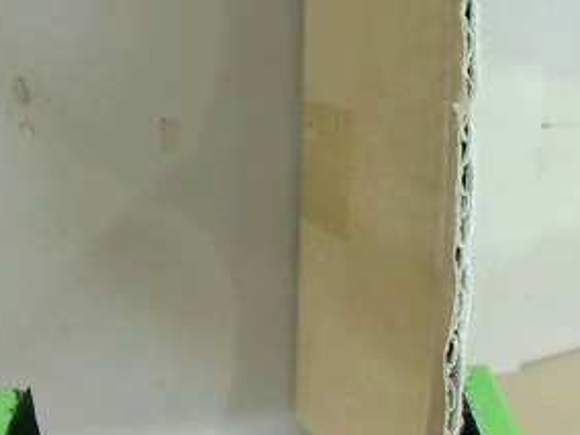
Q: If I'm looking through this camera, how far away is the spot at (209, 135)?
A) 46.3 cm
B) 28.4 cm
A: B)
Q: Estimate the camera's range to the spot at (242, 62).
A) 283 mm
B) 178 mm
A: A)
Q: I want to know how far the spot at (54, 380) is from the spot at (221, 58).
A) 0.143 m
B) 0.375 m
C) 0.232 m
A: A)
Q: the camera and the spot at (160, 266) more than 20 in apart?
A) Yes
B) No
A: B)
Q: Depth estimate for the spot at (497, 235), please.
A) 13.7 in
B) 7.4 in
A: A)
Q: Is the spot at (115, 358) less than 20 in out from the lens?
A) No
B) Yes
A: B)
